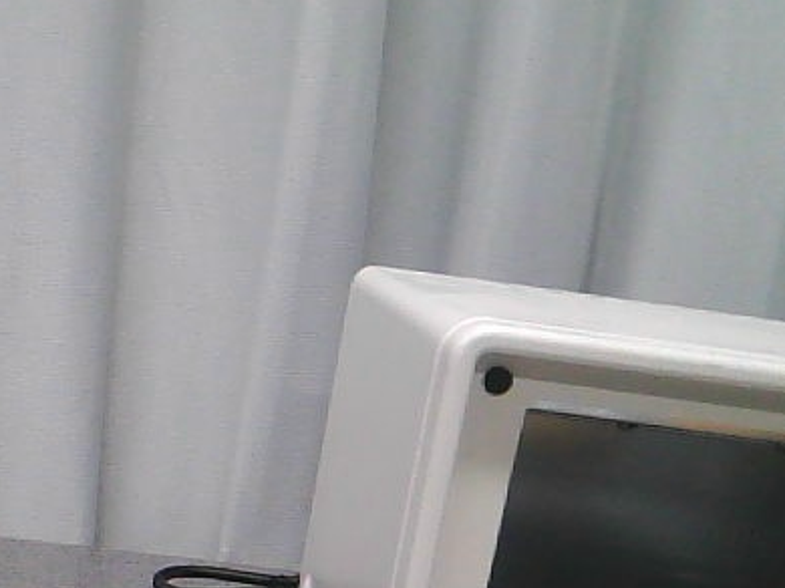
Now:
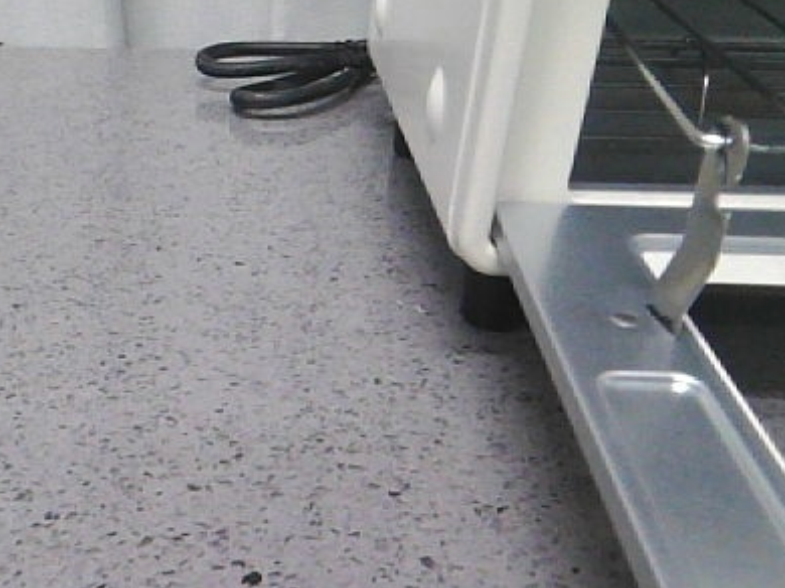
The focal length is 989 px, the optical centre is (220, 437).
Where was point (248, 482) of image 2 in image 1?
out of view
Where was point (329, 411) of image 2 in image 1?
out of view
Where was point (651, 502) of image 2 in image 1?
out of view
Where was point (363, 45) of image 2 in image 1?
[293, 579]
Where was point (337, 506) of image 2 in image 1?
out of view
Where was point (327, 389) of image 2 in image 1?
out of view
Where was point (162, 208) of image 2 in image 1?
out of view
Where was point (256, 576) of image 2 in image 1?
out of view
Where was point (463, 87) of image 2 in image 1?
out of view
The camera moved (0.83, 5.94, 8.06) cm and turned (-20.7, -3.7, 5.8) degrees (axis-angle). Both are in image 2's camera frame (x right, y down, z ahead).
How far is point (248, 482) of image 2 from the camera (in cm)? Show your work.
Same point in image 1: out of view, so can't triangulate
Estimated depth ~ 22.5 cm
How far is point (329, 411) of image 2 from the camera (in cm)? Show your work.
Same point in image 1: out of view, so can't triangulate
Estimated depth ~ 24.9 cm
